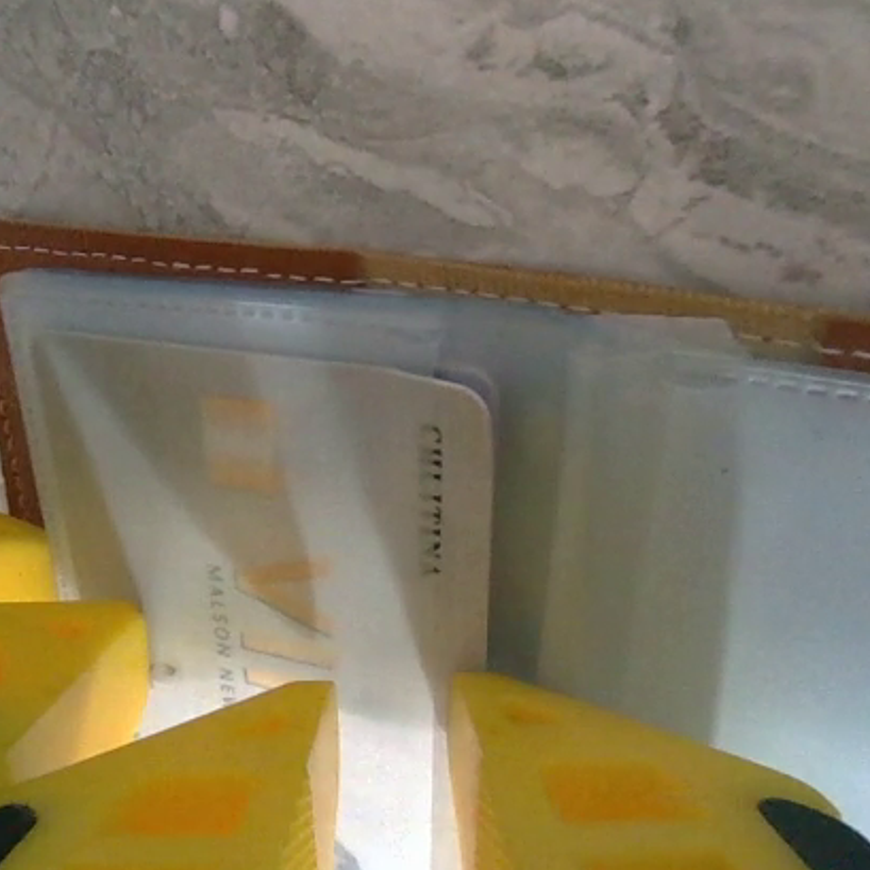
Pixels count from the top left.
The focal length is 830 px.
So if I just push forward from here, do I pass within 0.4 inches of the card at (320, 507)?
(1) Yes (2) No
2
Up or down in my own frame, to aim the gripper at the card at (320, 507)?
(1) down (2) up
2
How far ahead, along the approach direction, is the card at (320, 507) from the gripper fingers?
0.3 inches
